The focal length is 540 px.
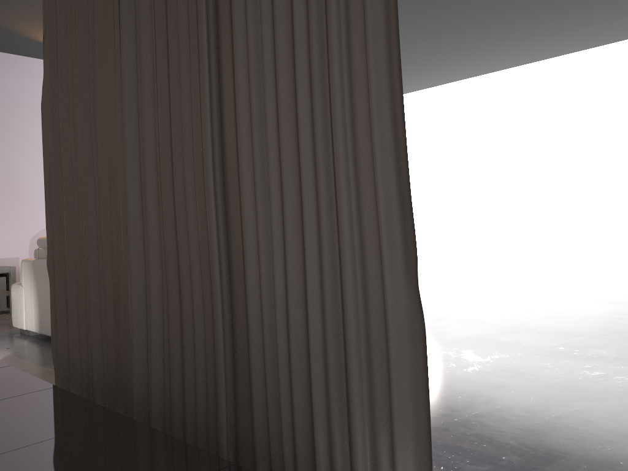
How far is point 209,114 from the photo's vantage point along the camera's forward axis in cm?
154

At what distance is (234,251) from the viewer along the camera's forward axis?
4.88 feet

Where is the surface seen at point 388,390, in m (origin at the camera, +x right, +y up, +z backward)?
(0.16, -0.38, -1.14)

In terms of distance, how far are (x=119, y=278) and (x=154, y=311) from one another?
268mm

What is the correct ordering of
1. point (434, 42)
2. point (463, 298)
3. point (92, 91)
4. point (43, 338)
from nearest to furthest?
point (92, 91) < point (43, 338) < point (463, 298) < point (434, 42)

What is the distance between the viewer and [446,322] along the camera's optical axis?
4415 mm

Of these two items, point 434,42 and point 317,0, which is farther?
point 434,42

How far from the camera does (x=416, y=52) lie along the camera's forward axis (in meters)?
6.99

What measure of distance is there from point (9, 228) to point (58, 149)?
179 inches

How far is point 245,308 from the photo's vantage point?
145 cm

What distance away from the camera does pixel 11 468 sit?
1.27 metres

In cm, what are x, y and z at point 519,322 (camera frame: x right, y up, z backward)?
(160, -89, -424)

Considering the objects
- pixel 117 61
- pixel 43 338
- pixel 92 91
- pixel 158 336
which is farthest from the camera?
pixel 43 338

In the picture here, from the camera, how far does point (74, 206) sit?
2202 millimetres

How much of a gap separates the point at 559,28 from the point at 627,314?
3.58m

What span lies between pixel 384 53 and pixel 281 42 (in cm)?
33

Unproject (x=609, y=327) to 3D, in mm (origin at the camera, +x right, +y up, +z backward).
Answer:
(2133, -856, -3923)

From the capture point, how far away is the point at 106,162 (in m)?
2.01

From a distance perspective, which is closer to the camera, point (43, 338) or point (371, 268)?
point (371, 268)

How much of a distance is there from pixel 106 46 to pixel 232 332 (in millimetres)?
1187

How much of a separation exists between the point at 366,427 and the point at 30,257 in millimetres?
6194

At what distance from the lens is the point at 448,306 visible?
5.19 m

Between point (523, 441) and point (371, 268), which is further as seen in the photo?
point (523, 441)
